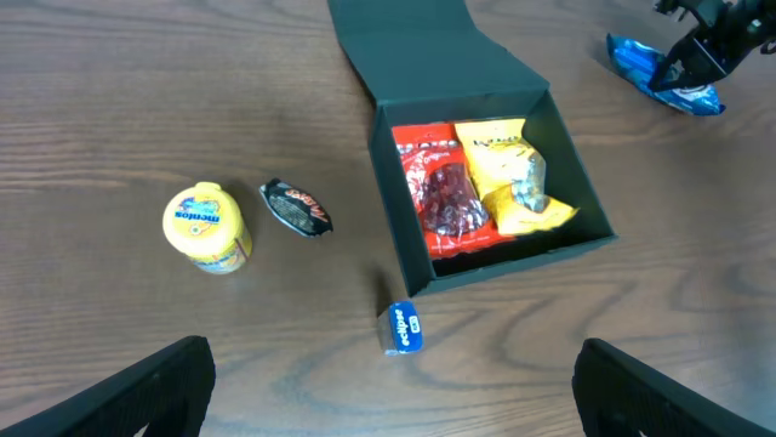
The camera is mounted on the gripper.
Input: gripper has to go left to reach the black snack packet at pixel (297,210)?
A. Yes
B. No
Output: A.
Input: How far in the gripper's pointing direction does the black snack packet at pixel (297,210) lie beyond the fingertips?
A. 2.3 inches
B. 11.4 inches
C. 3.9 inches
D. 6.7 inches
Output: B.
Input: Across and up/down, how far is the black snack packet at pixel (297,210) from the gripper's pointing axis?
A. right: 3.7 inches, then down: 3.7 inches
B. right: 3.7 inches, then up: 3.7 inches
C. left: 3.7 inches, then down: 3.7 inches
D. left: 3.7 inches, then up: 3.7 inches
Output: C.
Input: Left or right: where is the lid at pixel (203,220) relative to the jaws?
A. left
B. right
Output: A.
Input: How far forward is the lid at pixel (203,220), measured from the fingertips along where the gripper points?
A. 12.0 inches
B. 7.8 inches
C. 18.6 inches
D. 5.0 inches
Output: B.
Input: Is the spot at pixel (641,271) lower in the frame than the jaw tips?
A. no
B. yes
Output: A.
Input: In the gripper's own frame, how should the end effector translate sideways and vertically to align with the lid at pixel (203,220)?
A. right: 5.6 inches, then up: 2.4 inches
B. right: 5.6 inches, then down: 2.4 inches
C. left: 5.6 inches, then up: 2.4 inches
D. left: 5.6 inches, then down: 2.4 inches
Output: D.
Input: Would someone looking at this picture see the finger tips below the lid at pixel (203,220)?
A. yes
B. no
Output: A.
